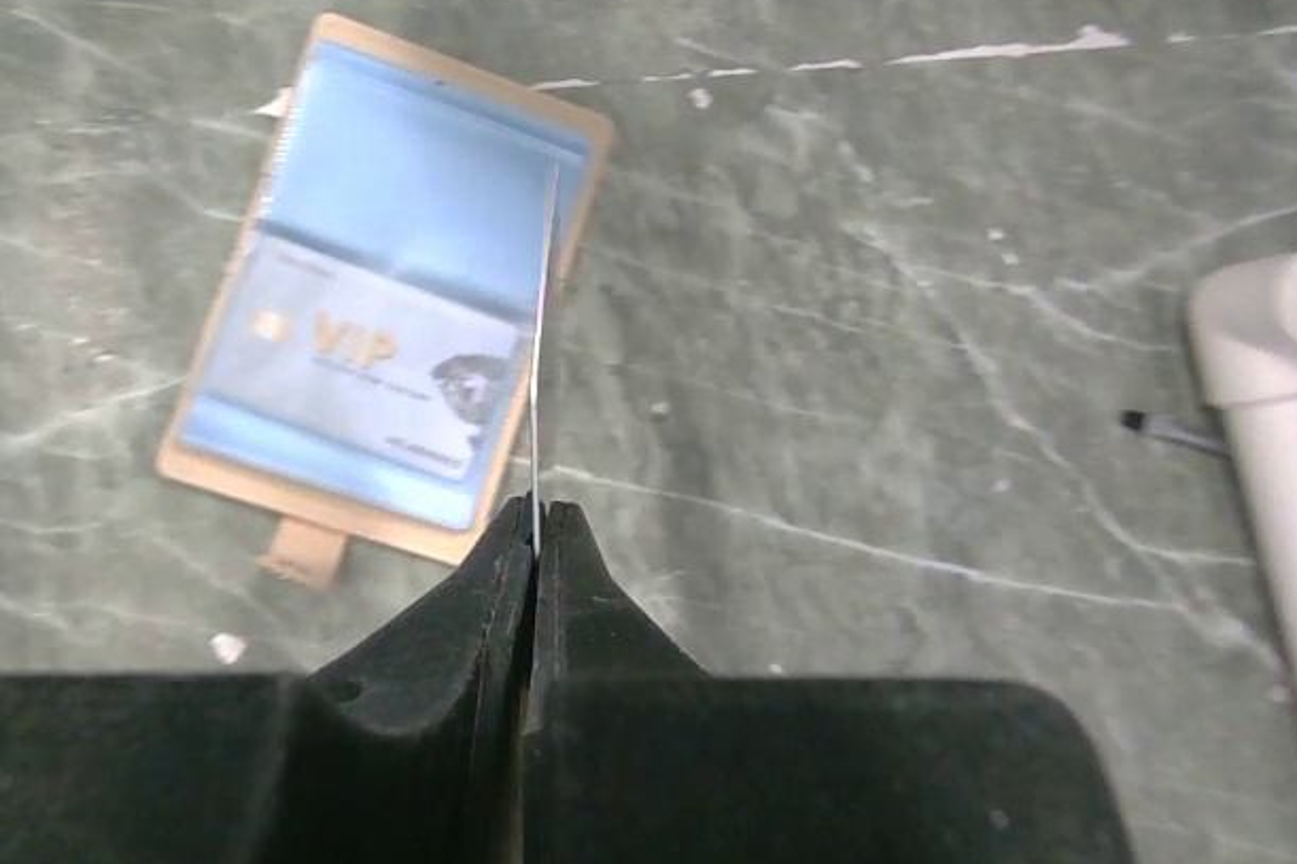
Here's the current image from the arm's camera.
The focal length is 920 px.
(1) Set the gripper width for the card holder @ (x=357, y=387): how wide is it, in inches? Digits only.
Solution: 3.9
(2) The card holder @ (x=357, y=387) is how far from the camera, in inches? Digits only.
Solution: 11.6
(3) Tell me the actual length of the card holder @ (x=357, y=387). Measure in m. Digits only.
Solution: 0.177
